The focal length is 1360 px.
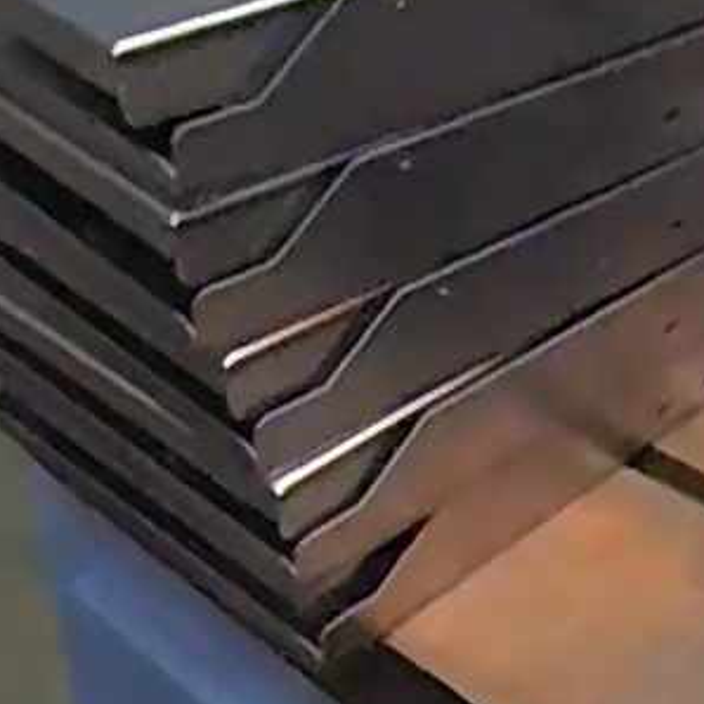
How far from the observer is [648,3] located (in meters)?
0.448

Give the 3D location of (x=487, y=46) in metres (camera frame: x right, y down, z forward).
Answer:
(0.040, -0.089, 0.402)

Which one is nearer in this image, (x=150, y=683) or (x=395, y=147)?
(x=395, y=147)

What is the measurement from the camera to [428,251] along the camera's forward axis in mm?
423

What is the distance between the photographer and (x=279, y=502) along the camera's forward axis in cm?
41.9

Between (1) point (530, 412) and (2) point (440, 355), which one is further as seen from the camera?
(1) point (530, 412)

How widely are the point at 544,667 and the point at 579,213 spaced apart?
15.3cm

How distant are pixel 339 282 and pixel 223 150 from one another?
6.0cm

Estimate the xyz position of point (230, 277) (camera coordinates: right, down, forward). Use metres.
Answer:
(-0.034, -0.021, 0.383)

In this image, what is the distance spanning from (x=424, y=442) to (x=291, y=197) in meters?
0.107

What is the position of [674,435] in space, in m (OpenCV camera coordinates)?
(0.141, 0.037, 0.595)

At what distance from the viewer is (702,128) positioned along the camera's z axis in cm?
49.5

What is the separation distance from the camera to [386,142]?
15.66 inches

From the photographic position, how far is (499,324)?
1.497ft

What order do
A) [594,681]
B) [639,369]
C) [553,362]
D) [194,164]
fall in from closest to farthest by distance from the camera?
[194,164], [594,681], [553,362], [639,369]

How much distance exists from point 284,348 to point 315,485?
0.049 meters

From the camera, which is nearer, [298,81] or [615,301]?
[298,81]

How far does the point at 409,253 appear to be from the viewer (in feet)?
1.372

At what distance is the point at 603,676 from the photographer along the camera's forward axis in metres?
0.442

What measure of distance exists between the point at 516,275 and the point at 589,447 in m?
0.119

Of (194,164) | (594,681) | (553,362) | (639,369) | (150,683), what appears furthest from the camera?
(150,683)

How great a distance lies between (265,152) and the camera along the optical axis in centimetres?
37.6

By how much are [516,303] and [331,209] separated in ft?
0.298
